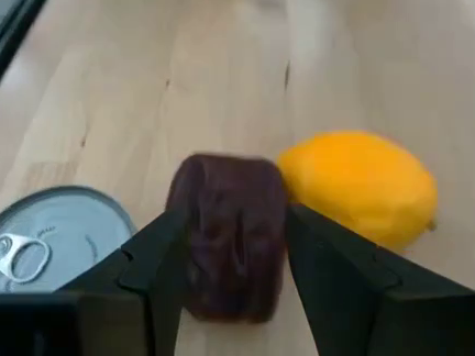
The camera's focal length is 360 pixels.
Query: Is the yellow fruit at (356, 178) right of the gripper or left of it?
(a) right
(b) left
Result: (a) right
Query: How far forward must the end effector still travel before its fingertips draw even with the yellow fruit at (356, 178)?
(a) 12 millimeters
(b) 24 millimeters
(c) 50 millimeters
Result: (c) 50 millimeters
